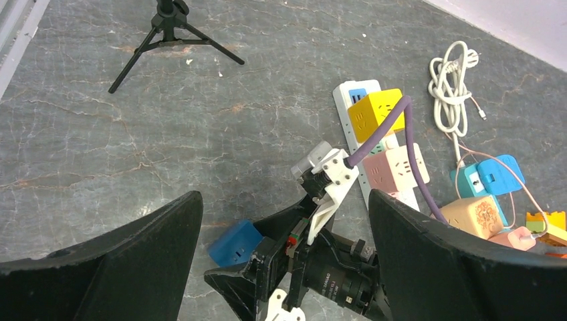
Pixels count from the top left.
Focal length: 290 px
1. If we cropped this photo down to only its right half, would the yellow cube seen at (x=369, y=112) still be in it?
Yes
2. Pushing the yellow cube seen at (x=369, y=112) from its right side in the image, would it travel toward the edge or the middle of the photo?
The middle
